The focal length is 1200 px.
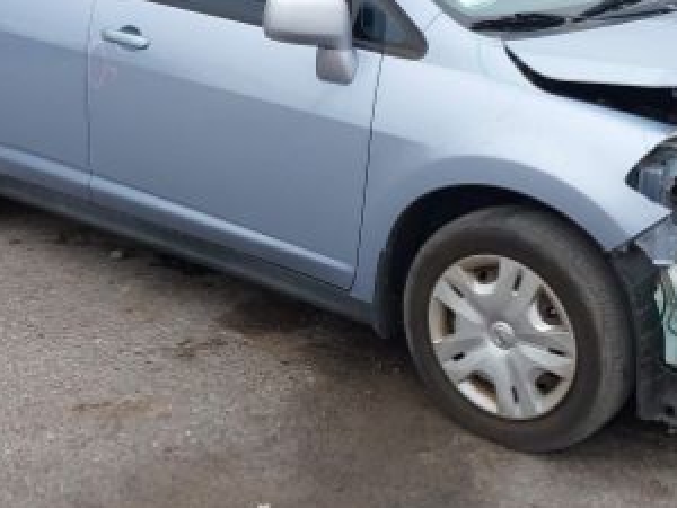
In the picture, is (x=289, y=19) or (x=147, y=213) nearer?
(x=289, y=19)

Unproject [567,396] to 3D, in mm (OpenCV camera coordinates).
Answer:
(623, 383, 3320)

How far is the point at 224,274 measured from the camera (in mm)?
4540

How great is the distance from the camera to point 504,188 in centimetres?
329

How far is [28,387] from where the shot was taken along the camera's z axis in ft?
12.6

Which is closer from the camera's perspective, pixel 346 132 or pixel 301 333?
pixel 346 132

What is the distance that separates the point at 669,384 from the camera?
3.30 m

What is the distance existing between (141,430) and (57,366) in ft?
1.73

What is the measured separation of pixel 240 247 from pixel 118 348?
56 cm

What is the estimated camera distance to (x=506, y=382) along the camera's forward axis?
343 centimetres

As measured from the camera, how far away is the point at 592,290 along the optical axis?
318 cm

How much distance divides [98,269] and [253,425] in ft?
4.68

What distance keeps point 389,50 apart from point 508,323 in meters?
0.88

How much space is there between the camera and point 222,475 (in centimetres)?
337

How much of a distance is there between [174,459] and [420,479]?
693 mm

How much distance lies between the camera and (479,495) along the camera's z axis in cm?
330

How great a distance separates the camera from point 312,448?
11.6 ft

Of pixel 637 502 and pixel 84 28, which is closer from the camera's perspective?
pixel 637 502

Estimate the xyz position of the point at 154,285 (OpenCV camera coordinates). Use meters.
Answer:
(-0.71, 0.12, 4.64)

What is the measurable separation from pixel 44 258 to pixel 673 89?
2746mm

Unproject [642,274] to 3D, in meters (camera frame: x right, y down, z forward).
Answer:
(0.79, 0.05, 3.15)
